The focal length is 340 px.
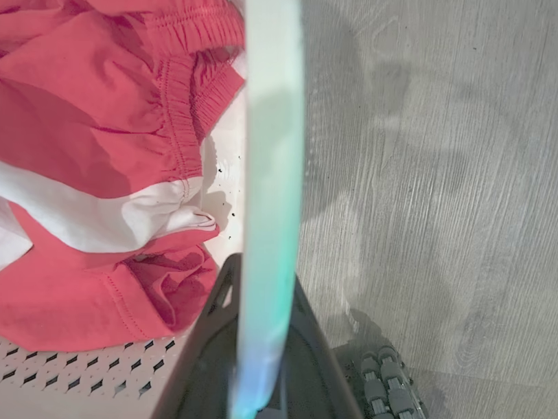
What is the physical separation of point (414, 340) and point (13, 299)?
46.7 cm

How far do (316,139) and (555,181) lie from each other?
0.286 m

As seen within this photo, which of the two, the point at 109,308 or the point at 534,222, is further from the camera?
the point at 534,222

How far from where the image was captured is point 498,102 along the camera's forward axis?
401mm

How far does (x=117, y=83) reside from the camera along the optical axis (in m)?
0.154

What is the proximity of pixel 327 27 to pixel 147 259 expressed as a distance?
13.63 inches

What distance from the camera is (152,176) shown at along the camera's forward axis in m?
0.172

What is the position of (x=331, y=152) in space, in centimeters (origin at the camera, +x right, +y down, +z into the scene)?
(6.3, -7.1, 42.3)

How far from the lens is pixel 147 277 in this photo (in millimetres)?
185

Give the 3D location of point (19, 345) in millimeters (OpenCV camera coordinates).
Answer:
(-141, 74, 170)

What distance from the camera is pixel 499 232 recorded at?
0.434 m

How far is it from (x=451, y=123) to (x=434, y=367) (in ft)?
1.077

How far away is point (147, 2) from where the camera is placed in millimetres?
141

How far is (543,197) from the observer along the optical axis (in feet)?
1.377

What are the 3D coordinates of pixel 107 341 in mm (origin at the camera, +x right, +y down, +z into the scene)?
(-91, 69, 171)

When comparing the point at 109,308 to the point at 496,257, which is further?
the point at 496,257

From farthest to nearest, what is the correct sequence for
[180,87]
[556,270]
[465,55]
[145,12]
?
[556,270] > [465,55] > [180,87] > [145,12]

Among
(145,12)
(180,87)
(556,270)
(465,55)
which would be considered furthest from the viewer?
(556,270)

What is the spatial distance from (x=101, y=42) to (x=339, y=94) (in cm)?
31.1

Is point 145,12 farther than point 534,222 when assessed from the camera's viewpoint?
No

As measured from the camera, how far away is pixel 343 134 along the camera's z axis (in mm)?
418

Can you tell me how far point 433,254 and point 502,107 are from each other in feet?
0.624

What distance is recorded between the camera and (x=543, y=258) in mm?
438
